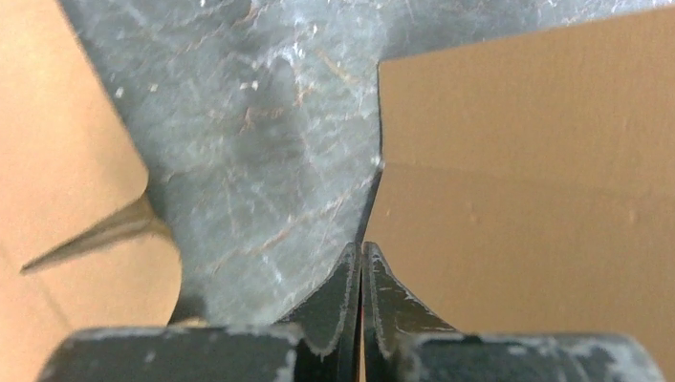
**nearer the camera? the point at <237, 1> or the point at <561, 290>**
The point at <561, 290>

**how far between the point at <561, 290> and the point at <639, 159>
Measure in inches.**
2.1 in

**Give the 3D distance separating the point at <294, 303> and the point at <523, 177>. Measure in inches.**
5.9 in

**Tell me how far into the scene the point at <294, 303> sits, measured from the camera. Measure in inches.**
9.9 in

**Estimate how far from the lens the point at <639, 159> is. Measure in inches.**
5.1 in

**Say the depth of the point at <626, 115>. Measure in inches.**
5.2 in

